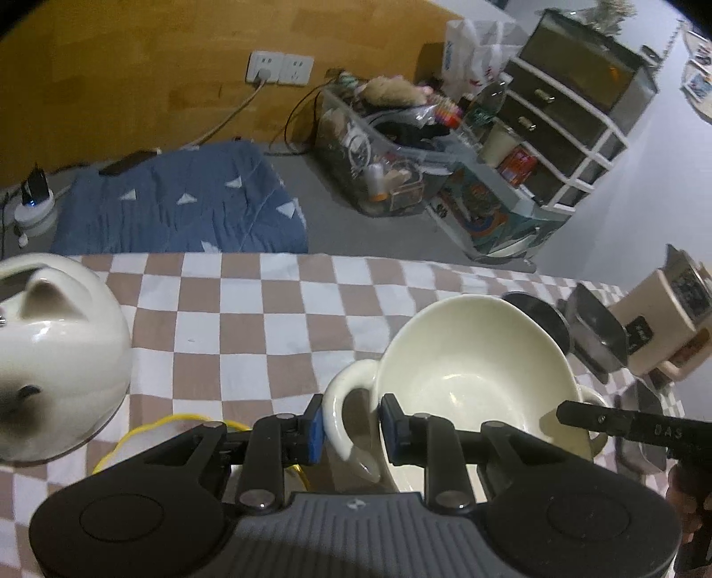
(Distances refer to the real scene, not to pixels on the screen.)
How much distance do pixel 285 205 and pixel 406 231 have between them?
31.3 cm

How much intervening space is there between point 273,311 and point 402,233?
0.533 metres

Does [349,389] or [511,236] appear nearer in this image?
[349,389]

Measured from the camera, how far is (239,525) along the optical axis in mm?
52

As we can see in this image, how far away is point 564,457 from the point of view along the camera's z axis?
0.071 m

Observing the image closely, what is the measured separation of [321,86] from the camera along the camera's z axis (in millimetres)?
709

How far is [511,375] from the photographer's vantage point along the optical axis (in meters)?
0.230

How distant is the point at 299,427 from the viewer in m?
0.108

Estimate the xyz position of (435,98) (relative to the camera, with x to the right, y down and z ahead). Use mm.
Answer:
(217, -615, 723)

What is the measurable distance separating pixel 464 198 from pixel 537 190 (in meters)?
0.187

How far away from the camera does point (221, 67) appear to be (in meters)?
0.577

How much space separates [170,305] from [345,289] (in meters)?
0.168

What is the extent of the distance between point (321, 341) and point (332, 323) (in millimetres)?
23

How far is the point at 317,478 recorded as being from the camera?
0.224m

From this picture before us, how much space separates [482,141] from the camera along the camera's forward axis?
670 millimetres

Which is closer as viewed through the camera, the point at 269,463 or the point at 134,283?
the point at 269,463

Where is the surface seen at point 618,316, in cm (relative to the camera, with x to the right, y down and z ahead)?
(46.4, -2.0, 45.2)

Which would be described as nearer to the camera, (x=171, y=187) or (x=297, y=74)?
(x=171, y=187)

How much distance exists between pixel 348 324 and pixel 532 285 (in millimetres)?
319

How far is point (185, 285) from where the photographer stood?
0.275 m

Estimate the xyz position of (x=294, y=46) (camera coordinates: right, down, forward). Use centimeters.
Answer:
(-15.1, -70.4, 60.3)

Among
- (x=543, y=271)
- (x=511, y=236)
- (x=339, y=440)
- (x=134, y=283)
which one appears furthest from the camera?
(x=543, y=271)

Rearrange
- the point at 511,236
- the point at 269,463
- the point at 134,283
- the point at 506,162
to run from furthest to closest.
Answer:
the point at 511,236 > the point at 506,162 > the point at 134,283 > the point at 269,463
